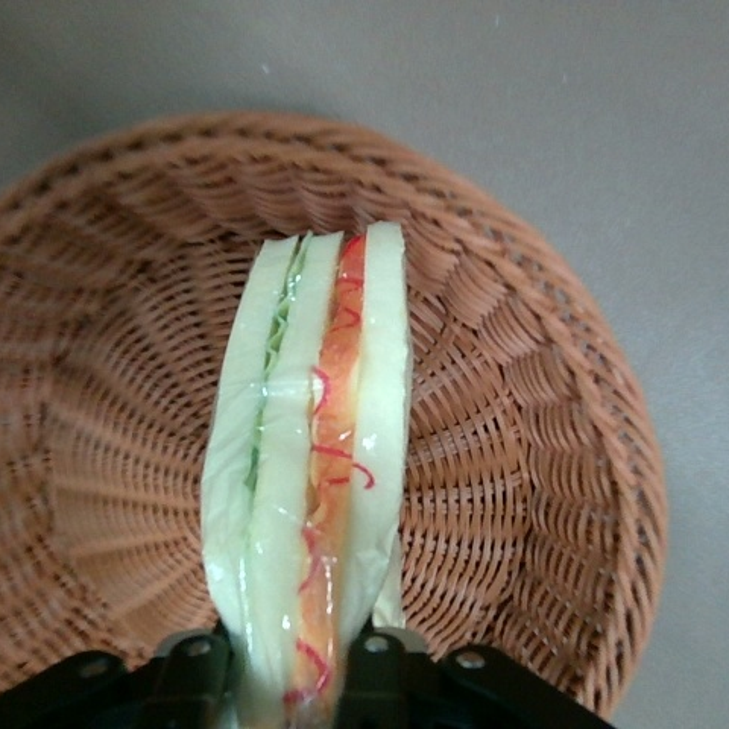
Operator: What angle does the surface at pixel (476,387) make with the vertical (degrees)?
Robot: 79
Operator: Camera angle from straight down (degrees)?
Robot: 13
